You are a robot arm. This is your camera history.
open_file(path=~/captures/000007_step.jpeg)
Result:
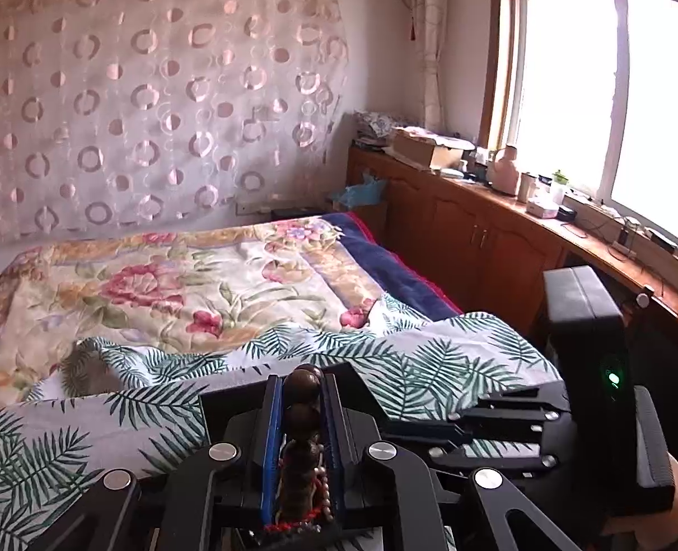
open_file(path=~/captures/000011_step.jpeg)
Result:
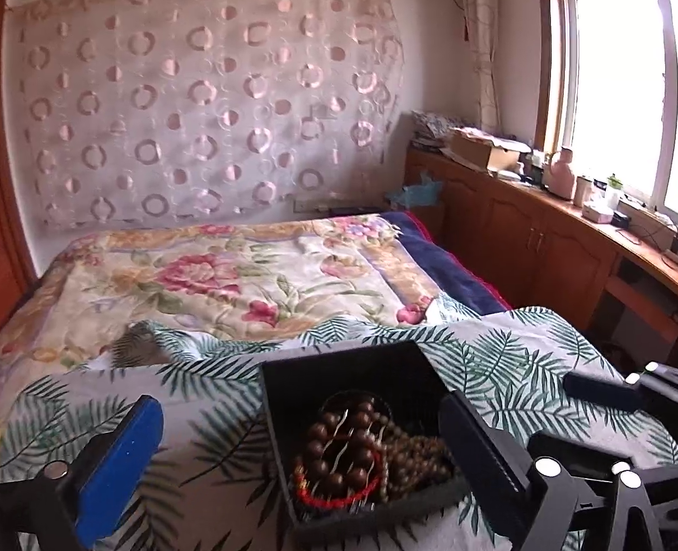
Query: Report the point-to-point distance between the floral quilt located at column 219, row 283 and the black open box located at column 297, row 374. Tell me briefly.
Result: They're about 0.788 metres apart.
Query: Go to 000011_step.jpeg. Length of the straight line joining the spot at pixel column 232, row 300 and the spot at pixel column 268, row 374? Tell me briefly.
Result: I'd say 0.692 metres.
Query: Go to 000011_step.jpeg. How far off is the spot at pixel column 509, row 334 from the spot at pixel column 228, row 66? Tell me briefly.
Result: It's about 1.865 metres.
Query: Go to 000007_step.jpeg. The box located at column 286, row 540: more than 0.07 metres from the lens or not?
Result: Yes
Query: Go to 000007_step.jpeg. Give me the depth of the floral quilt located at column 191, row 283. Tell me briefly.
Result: That's 0.974 metres.
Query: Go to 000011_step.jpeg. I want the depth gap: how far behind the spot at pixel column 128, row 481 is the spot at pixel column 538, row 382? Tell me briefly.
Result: Around 0.241 metres deeper.
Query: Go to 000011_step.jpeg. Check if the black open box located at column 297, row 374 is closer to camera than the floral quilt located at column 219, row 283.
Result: Yes
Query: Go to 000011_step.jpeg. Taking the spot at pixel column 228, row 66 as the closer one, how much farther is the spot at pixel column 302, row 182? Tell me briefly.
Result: 0.478 metres farther.
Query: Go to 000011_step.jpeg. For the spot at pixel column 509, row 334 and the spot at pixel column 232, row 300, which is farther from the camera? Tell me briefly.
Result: The spot at pixel column 232, row 300, I'd say.
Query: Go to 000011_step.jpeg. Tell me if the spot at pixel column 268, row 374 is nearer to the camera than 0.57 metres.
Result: Yes
